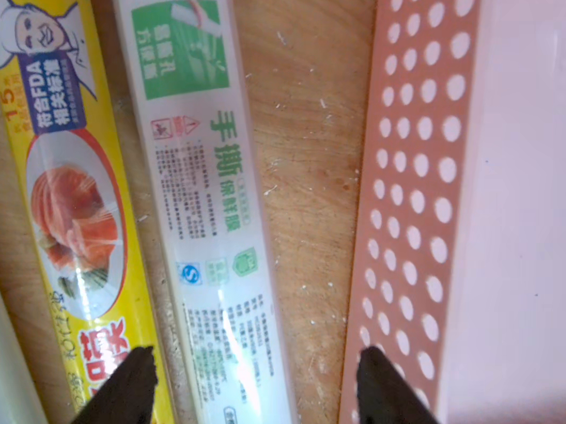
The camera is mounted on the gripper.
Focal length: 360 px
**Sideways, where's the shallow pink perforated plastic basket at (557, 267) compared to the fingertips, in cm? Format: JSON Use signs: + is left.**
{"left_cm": -21}

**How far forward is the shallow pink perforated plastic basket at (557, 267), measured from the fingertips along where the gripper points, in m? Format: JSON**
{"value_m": 0.13}

